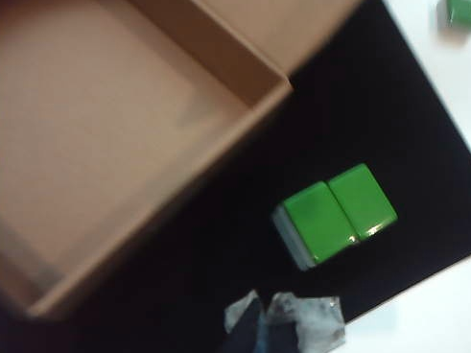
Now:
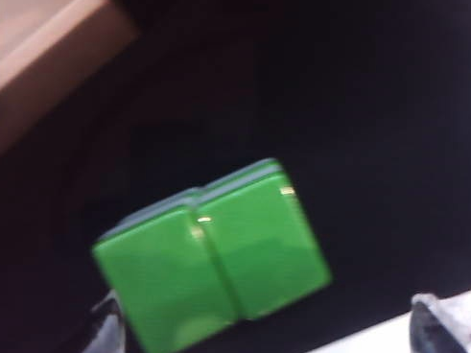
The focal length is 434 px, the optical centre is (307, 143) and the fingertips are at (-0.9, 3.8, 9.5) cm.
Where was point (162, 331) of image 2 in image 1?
[320, 241]
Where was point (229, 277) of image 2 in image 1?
[349, 215]
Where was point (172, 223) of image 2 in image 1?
[319, 190]
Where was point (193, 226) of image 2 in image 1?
[329, 192]
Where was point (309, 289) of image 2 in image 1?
[388, 220]
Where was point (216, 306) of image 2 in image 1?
[345, 229]
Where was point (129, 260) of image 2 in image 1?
[301, 207]
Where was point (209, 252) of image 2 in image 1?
[338, 204]
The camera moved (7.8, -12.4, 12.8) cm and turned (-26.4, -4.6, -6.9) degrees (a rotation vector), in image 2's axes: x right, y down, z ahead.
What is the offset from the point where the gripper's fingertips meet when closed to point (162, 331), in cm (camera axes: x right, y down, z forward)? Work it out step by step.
Match in image 1: (320, 241)
Lens distortion: small
Without the rotation = (320, 241) rotated by (26.4, 4.6, 6.9) degrees = (356, 41)
Disparity in y = 41 - 331 = -290 px
Pixels from centre = 41 - 143 = -102 px
Depth = (focal length · move down - pixels from centre · move ahead) / disparity = (434 · (-12.4) - (-102) · 12.8) / (-290) = (-5381.6 - (-1305.6)) / (-290) = -4076 / (-290) = 14.1 cm
Right of the camera = (x - centre x) · depth / focal length = (162 - 307) · 14.1 / 434 = -4.7 cm
Down from the camera = (y - centre y) · depth / focal length = (331 - 143) · 14.1 / 434 = 6.1 cm
Offset = (right, down, depth) - fingertips = (-4.7, 6.1, 14.1) - (-0.9, 3.8, 9.5) = (-3.8, 2.3, 4.6) cm
Between the fingers? no
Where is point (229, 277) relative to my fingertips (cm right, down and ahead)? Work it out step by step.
Match in image 1: (349, 215)
Lens distortion: small
Without the rotation = (349, 215) rotated by (26.4, 4.6, 6.9) degrees = (390, 18)
Disparity in y = 18 - 277 = -259 px
Pixels from centre = 18 - 143 = -125 px
Depth = (focal length · move down - pixels from centre · move ahead) / disparity = (434 · (-12.4) - (-125) · 12.8) / (-259) = (-5381.6 - (-1600)) / (-259) = -3781.6 / (-259) = 14.6 cm
Right of the camera = (x - centre x) · depth / focal length = (229 - 307) · 14.6 / 434 = -2.6 cm
Down from the camera = (y - centre y) · depth / focal length = (277 - 143) · 14.6 / 434 = 4.5 cm
Offset = (right, down, depth) - fingertips = (-2.6, 4.5, 14.6) - (-0.9, 3.8, 9.5) = (-1.7, 0.7, 5.1) cm
Between the fingers? no
